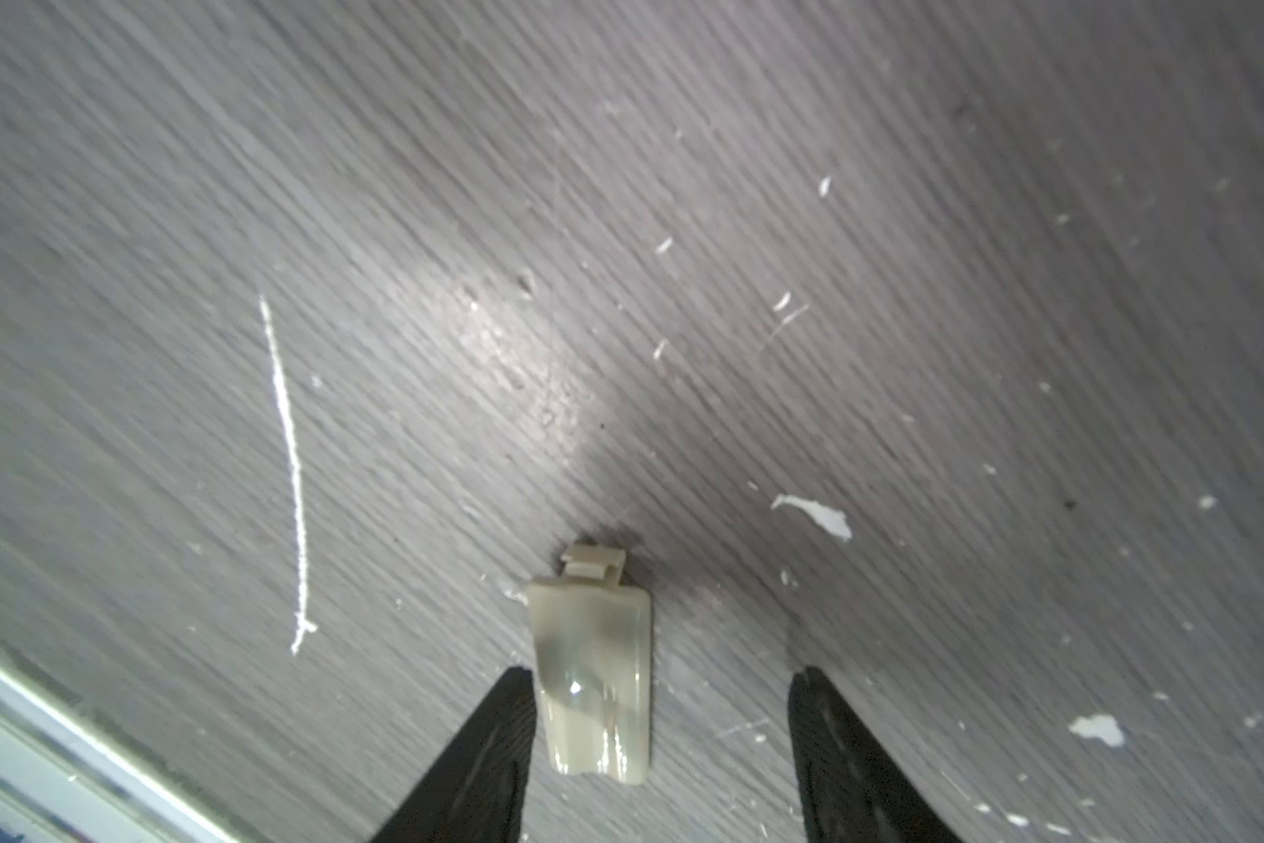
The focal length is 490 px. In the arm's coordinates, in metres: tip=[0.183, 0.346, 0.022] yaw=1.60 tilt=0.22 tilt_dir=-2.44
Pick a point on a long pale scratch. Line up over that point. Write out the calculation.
Long pale scratch: pixel (307, 627)
Spot straight below the gripper: (665, 646)
Offset right in the image ≈ -0.084 m
Offset up in the image ≈ -0.002 m
Image right, in the arm's axes = (cos(yaw), sin(yaw)) = (cos(1.60), sin(1.60)) = (-0.029, 1.000)
Image up, in the arm's axes = (-sin(yaw), cos(yaw)) = (-1.000, -0.029)
Move = offset right × image right + offset up × image up = -0.084 × (-0.029, 1.000) + (-0.002) × (-1.000, -0.029) = (0.004, -0.084) m
New position = tip + move = (0.183, 0.346) + (0.004, -0.084) = (0.187, 0.262) m
Length of the move = √(0.004² + (-0.084)²) = 0.084 m
Lined up already (within 0.02 m)? 0.084 ≥ 0.02, so no
